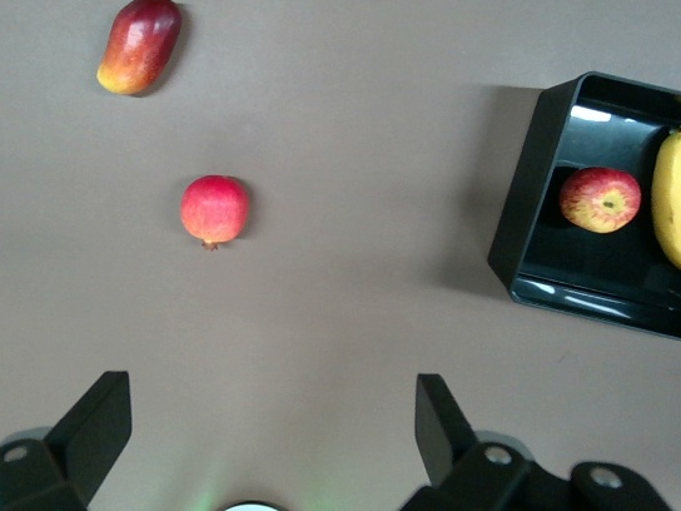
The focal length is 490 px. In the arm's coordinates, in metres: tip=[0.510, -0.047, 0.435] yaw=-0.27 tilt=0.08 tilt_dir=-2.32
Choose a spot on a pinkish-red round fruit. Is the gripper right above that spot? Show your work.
Pinkish-red round fruit: at (213, 211)
Going straight down, the gripper lands at: (308, 209)
Offset right in the image ~ -0.102 m
Offset up in the image ~ 0.010 m
Image right, in the arm's axes = (cos(yaw), sin(yaw)) = (cos(-0.27), sin(-0.27)) = (0.964, -0.267)
Image up, in the arm's axes = (-sin(yaw), cos(yaw)) = (0.267, 0.964)
Move = offset right * image right + offset up * image up = -0.102 * (0.964, -0.267) + 0.010 * (0.267, 0.964) = (-0.096, 0.037) m
Goal = tip + move = (0.510, -0.047) + (-0.096, 0.037) = (0.414, -0.010) m
Length of the move = sqrt((-0.096)**2 + 0.037**2) = 0.103 m
Lined up (within 0.02 m)? 0.103 >= 0.02, so no
